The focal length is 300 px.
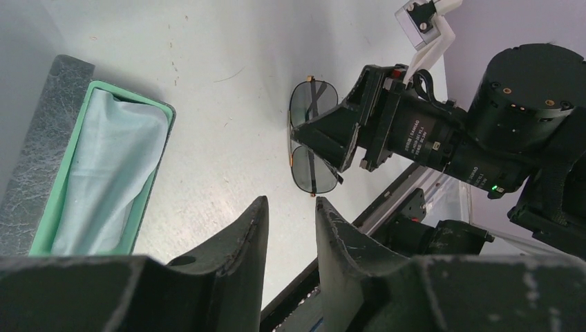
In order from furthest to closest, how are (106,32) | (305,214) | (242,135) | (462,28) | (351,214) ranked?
(462,28) > (351,214) > (305,214) > (242,135) > (106,32)

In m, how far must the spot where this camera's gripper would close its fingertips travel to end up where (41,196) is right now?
0.129

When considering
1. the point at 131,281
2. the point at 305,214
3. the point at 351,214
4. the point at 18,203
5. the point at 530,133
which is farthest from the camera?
the point at 351,214

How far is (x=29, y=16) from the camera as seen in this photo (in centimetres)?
19.9

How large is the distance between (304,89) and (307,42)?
0.178 ft

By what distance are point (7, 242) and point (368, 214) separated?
0.432 meters

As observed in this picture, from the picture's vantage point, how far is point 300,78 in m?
0.350

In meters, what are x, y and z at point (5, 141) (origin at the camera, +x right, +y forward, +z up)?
(-0.197, 0.201, 0.018)

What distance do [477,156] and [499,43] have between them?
0.414m

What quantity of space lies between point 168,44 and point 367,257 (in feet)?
0.838

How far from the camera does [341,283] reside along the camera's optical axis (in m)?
0.063

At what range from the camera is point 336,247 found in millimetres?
83

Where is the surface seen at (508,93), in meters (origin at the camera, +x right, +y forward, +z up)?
(0.129, 0.177, 0.044)

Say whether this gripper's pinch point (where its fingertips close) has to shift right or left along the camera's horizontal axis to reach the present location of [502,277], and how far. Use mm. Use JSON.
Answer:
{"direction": "right", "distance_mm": 24}

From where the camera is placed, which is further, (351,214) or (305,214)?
(351,214)

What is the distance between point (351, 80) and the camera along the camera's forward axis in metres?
0.405

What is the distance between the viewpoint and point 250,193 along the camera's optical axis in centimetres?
33.3

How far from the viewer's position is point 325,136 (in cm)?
29.6

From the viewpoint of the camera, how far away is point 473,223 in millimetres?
771

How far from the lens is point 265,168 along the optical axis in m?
0.341

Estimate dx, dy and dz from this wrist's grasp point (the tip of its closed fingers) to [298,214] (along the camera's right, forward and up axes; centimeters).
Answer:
(0.7, 23.6, -4.4)

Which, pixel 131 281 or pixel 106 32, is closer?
pixel 131 281

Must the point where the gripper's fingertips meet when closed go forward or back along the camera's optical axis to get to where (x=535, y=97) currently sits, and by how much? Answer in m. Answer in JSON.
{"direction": "forward", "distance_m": 0.023}

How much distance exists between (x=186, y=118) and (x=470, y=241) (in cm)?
40.2

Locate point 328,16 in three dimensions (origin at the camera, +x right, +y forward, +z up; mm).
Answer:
(42, 361, 184)

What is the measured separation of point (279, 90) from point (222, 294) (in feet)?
0.991

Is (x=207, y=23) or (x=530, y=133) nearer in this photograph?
(x=530, y=133)
